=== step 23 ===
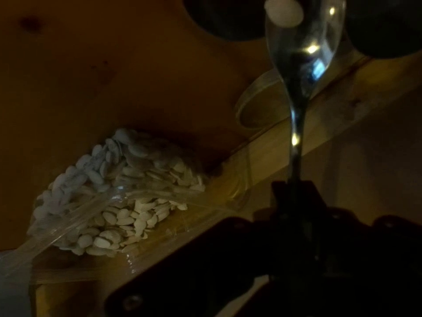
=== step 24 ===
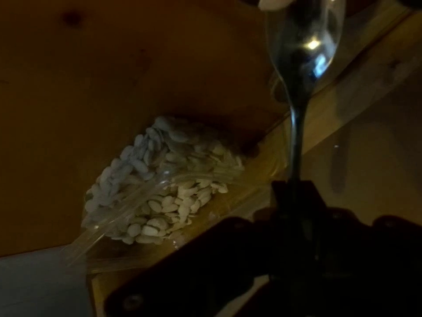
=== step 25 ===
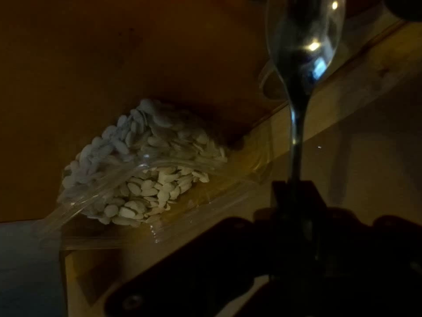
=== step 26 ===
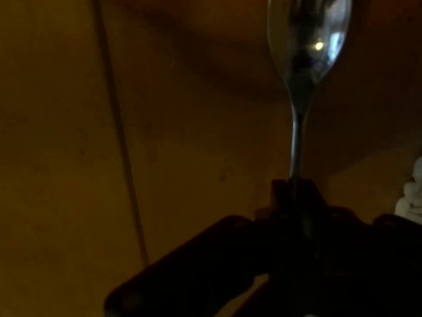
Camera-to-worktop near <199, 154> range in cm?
Roughly 16.2cm from the viewpoint.
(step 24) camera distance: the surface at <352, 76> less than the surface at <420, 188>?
no
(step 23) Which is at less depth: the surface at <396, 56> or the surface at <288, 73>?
Going with the surface at <288, 73>.
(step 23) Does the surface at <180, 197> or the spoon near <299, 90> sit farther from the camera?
The surface at <180, 197>, it's more distant.
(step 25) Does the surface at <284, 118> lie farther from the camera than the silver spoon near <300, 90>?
yes
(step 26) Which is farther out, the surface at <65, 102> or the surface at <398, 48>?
The farther one is the surface at <398, 48>.
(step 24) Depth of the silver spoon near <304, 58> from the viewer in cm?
Its depth is about 13.7cm.
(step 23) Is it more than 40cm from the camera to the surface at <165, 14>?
no
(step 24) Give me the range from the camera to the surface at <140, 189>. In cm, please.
The surface at <140, 189> sits about 27.0cm away.
